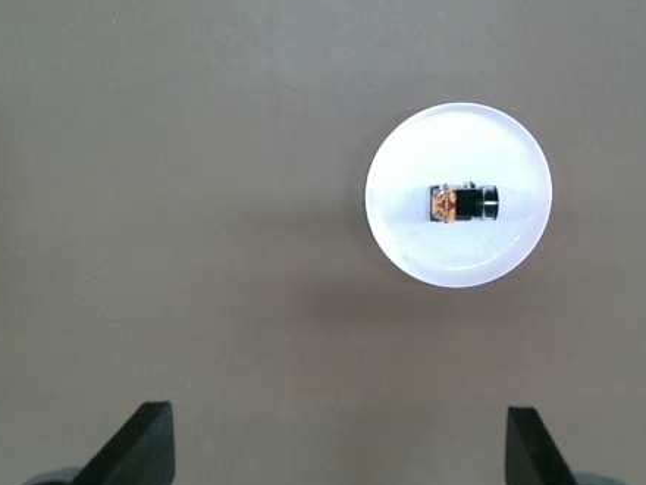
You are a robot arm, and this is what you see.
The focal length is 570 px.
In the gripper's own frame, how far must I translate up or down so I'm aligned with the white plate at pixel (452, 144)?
3 inches up
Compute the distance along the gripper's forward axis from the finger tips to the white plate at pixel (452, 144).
16 inches
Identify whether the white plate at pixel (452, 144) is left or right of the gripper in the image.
Right
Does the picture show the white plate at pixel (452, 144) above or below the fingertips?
Above
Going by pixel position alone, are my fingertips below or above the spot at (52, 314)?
Below
